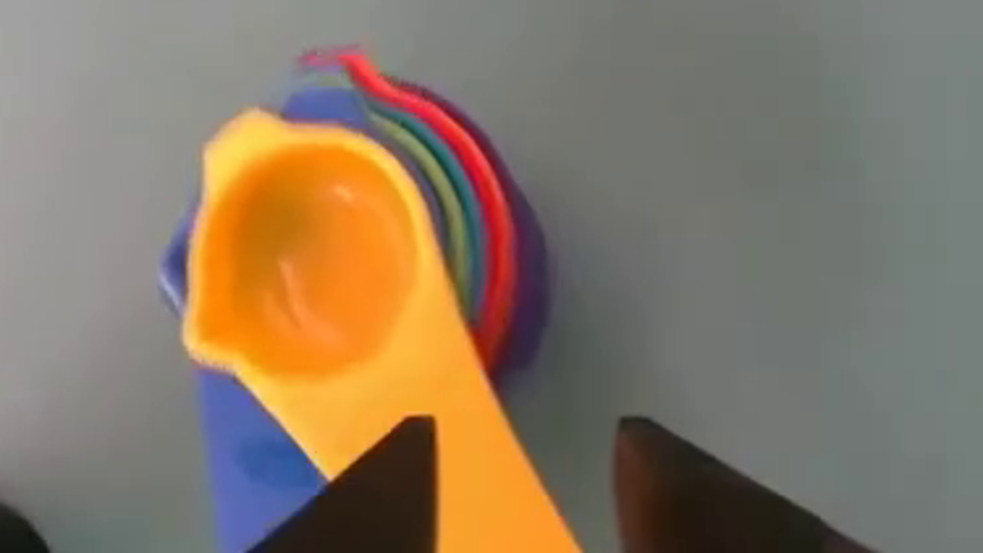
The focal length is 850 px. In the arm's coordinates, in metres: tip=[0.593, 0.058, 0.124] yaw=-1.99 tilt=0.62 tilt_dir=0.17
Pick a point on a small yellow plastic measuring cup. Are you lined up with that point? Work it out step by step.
Small yellow plastic measuring cup: at (323, 307)
Where the gripper would land if lowered straight down: (659, 448)
Offset right in the picture ≈ -0.055 m
Offset up in the picture ≈ 0.028 m
Picture right, in the arm's axes = (cos(yaw), sin(yaw)) = (cos(-1.99), sin(-1.99)) = (-0.407, -0.913)
Picture up, in the arm's axes = (-sin(yaw), cos(yaw)) = (0.913, -0.407)
Move = offset right × picture right + offset up × picture up = -0.055 × (-0.407, -0.913) + 0.028 × (0.913, -0.407) = (0.048, 0.039) m
Target = tip + move = (0.593, 0.058) + (0.048, 0.039) = (0.641, 0.097) m
Distance to move = √(0.048² + 0.039²) = 0.062 m
Lined up (within 0.02 m)? 0.062 ≥ 0.02, so no
